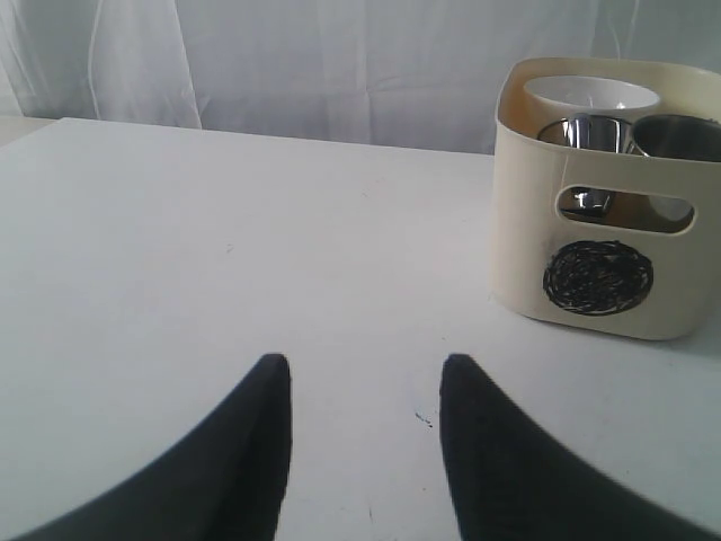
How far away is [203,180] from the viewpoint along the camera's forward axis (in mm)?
687

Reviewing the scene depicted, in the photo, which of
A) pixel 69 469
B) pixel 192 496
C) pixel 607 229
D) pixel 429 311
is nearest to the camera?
pixel 192 496

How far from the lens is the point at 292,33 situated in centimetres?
79.9

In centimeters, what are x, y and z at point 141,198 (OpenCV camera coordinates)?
(-25.1, -5.4, 64.6)

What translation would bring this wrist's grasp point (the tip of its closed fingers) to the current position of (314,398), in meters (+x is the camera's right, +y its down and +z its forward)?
(-0.031, 0.072, 0.257)

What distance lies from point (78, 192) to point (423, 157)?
0.432 m

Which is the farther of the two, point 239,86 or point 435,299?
point 239,86

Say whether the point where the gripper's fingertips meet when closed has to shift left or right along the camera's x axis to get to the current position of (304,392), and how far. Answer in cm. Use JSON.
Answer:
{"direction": "left", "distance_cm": 3.9}

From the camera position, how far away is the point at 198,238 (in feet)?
1.866

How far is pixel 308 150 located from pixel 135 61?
331 millimetres

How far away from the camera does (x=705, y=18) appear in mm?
699

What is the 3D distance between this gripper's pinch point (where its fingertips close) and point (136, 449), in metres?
0.270

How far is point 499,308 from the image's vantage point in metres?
0.469

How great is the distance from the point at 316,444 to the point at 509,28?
614 millimetres

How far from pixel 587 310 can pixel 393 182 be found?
31.5 cm

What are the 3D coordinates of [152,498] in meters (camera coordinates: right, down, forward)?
(-0.025, 0.031, 0.068)

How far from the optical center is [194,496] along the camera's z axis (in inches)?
2.69

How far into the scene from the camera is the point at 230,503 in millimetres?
72

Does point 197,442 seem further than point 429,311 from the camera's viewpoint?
No

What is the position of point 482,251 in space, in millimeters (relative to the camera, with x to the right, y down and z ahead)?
(123, 6, 549)

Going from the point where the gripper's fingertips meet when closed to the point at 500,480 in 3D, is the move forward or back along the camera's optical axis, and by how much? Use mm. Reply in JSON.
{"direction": "back", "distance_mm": 43}

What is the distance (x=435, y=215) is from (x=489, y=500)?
0.533m

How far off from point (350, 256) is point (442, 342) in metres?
0.147

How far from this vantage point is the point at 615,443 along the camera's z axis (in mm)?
347

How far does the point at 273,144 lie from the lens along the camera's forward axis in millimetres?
791

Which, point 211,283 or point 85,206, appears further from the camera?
point 85,206

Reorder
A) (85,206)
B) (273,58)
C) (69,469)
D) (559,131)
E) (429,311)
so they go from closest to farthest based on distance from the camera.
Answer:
(69,469), (429,311), (559,131), (85,206), (273,58)
